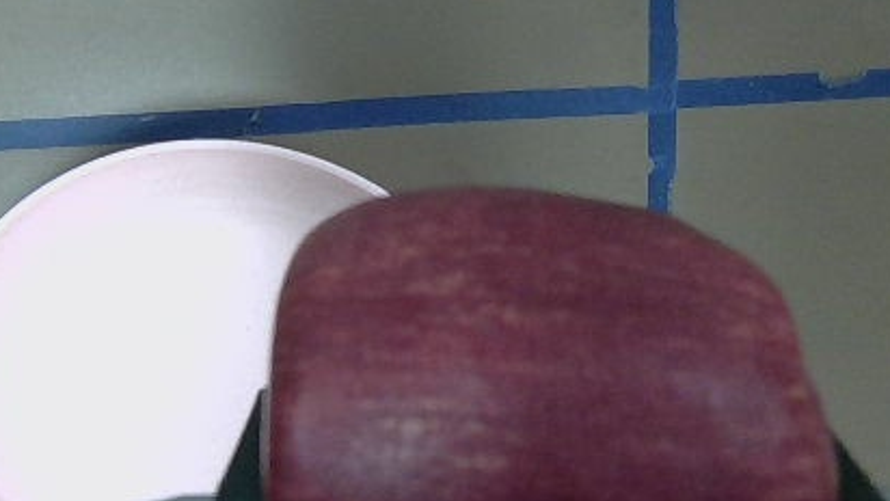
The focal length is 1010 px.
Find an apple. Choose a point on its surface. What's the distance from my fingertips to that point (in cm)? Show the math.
Where the fingertips would meet: pixel (526, 438), depth ≈ 15.9 cm
Apple: pixel (554, 489), depth ≈ 11.3 cm
Ahead = object depth − fingertip depth = 11.3 − 15.9 = -4.6 cm
Right of the fingertips ≈ 0.0 cm
Down from the fingertips ≈ -0.5 cm
Total distance = √(ahead² + right² + down²) = √((-4.6)² + 0.0² + (-0.5)²) = 4.6 cm
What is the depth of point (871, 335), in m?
0.377
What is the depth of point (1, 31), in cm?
33.4
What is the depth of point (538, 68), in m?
0.346
